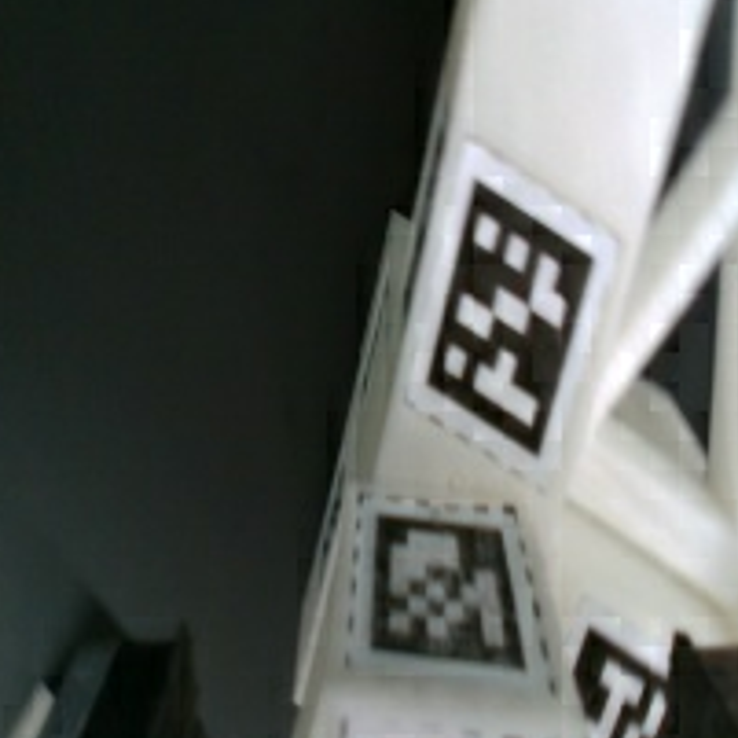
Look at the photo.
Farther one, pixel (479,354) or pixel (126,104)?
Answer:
pixel (126,104)
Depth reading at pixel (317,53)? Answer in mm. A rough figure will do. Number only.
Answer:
179
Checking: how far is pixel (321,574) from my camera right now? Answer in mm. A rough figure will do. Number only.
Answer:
196
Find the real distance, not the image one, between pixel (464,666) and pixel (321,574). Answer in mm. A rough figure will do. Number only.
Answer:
129
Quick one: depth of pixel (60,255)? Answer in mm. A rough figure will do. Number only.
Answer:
197
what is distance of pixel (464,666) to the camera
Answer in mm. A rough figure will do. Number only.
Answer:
71
